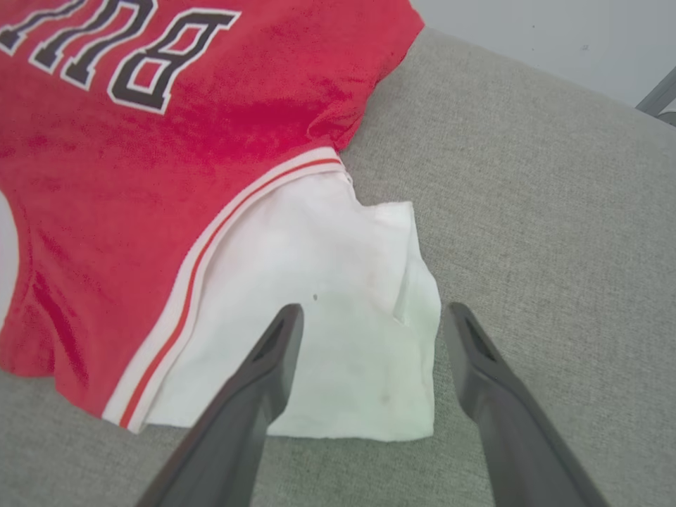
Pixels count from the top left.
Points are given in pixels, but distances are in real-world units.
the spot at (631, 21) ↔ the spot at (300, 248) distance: 45.3 centimetres
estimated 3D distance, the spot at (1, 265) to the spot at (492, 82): 32.1 centimetres
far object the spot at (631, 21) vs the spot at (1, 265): The spot at (631, 21)
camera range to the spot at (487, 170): 21.9 centimetres
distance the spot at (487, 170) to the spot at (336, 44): 11.8 centimetres
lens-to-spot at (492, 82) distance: 25.9 centimetres
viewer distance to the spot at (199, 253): 17.0 centimetres
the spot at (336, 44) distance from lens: 18.2 centimetres
